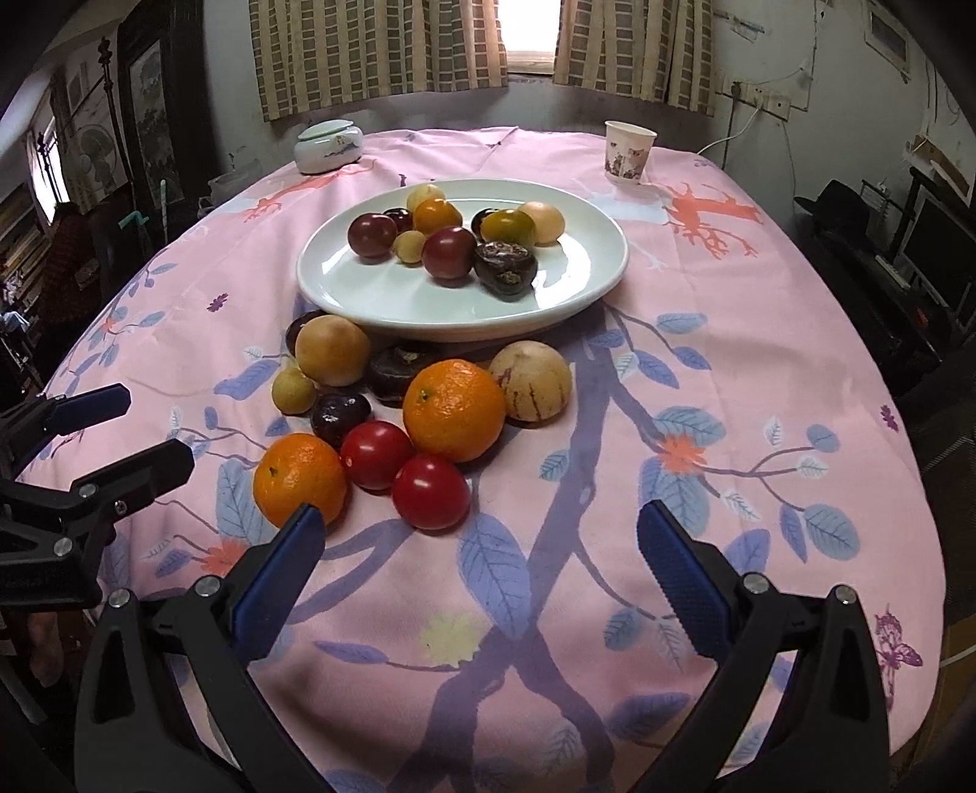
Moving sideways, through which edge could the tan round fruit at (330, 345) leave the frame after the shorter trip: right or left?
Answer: left
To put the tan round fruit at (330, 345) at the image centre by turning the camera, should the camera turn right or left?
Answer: left
